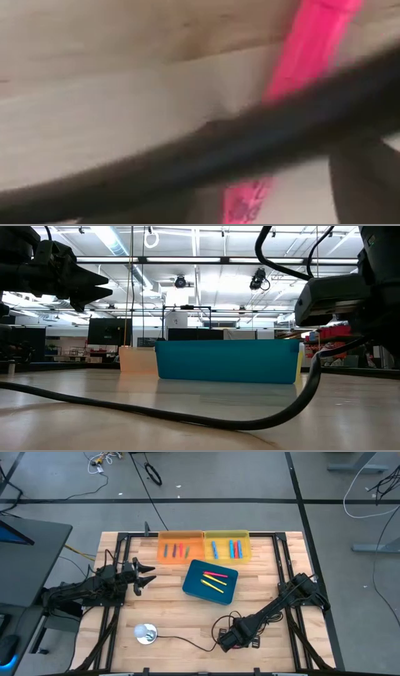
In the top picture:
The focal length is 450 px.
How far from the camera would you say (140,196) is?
0.070 m

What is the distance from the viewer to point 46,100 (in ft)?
0.330

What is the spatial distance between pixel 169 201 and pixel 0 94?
0.053 m

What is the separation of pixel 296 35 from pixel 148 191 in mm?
40

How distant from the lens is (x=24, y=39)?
92 mm

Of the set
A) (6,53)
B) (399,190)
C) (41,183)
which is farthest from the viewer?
(41,183)

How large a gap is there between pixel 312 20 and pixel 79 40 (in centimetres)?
4.6

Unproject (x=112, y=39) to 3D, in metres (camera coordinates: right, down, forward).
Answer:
(-0.017, -0.015, 0.091)

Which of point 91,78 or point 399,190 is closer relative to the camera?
point 399,190

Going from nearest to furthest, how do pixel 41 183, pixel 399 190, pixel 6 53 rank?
pixel 399 190 → pixel 6 53 → pixel 41 183

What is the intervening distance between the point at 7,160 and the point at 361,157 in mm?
81

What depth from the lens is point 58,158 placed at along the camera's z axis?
0.111 meters

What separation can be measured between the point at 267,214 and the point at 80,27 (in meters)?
0.070

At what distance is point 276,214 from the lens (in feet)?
0.404

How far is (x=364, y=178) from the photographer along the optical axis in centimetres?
8.3

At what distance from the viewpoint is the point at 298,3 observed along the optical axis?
0.282ft

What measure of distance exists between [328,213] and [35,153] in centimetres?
7.7

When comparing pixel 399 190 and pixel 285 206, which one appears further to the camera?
pixel 285 206

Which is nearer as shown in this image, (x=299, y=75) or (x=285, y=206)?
(x=299, y=75)

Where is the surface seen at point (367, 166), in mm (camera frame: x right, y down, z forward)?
(31, 10, 81)

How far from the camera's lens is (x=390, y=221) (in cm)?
7.4

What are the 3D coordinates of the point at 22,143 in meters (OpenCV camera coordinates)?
(-0.041, 0.007, 0.108)

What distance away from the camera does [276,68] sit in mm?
94
